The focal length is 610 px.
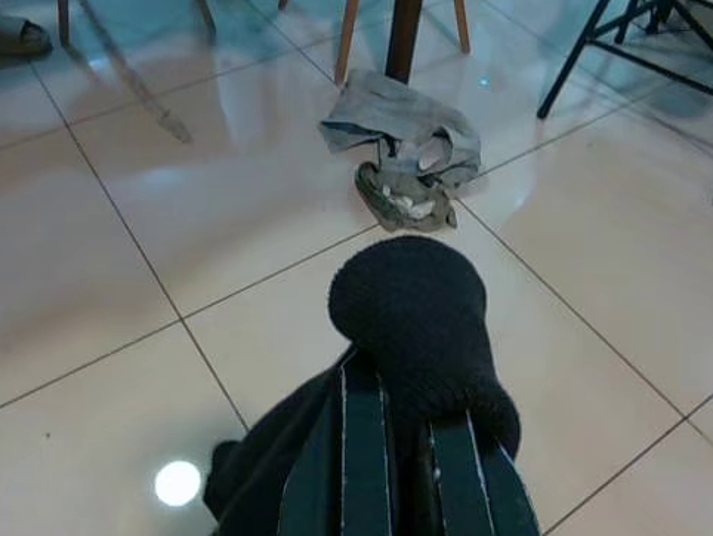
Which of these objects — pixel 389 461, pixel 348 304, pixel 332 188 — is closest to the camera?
pixel 389 461

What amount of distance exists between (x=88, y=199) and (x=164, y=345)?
14.78 inches

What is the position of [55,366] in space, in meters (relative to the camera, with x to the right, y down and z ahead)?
(-0.459, 0.150, 0.918)

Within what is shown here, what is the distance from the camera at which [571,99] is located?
55.54 inches

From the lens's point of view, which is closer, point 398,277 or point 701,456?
point 398,277

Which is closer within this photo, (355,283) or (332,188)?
(355,283)

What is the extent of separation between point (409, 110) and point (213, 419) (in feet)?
2.398

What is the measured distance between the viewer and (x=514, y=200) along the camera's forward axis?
1196 mm

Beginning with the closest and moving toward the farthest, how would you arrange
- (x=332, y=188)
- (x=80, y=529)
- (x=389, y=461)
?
1. (x=389, y=461)
2. (x=80, y=529)
3. (x=332, y=188)

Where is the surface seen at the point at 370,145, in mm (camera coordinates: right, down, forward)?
(32, -254, 1262)

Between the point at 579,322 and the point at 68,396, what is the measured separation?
2.698ft

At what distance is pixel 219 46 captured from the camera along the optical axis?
4.804 feet

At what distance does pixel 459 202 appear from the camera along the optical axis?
1.179 meters

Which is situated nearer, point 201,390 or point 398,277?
point 398,277

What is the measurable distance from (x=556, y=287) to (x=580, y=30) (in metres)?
0.889

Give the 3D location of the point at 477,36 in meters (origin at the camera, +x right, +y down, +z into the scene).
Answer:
(0.311, -0.593, 1.559)

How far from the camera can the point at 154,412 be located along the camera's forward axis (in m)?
0.880

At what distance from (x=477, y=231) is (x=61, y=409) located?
0.760 meters

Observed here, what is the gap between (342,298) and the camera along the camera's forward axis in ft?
0.354

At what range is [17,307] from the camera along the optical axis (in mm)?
980

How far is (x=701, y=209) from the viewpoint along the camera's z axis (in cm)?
121.8

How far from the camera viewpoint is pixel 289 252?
107.7cm

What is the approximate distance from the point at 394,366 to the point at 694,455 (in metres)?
0.991
